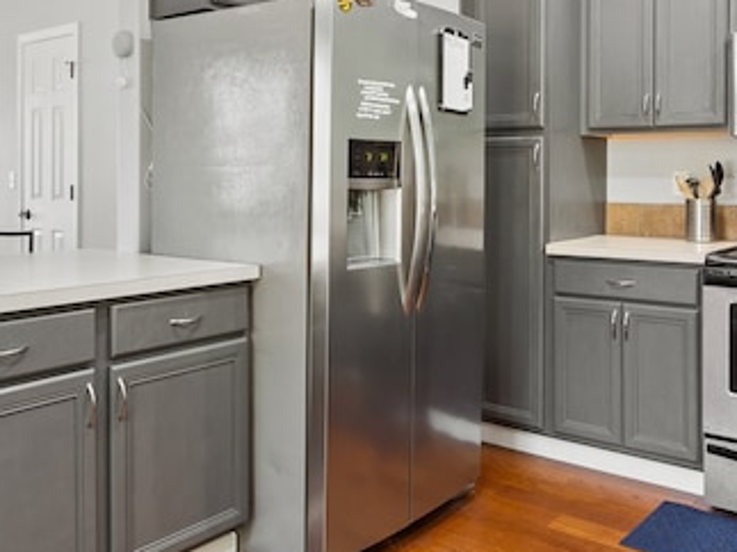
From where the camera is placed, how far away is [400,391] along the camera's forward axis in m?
2.74

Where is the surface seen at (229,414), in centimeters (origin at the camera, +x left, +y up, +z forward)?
(44, -43, 262)

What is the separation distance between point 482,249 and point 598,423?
0.95 metres

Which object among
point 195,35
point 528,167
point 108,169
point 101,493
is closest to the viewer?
point 101,493

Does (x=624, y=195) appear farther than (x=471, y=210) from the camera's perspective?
Yes

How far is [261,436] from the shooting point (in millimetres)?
2679

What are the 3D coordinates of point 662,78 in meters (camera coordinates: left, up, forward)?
(-1.31, 0.88, 3.36)

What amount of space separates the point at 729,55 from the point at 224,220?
218 cm

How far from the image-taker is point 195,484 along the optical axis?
2536 mm

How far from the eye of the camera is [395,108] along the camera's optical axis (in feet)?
8.49

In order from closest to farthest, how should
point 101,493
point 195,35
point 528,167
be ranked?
point 101,493
point 195,35
point 528,167

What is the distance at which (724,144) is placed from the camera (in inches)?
139

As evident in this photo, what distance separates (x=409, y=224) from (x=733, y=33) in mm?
1676

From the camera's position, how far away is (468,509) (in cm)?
313

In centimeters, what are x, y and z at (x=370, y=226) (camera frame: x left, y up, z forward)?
(-1, 17, 271)

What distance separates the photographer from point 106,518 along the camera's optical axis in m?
2.31

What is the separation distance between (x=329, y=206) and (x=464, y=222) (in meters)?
0.72

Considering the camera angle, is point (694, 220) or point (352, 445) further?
point (694, 220)

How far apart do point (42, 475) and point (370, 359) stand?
0.99 meters

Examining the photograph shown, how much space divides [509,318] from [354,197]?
1260mm

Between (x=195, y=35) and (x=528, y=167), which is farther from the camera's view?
(x=528, y=167)

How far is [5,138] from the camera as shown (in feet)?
20.1

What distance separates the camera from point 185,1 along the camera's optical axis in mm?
2942
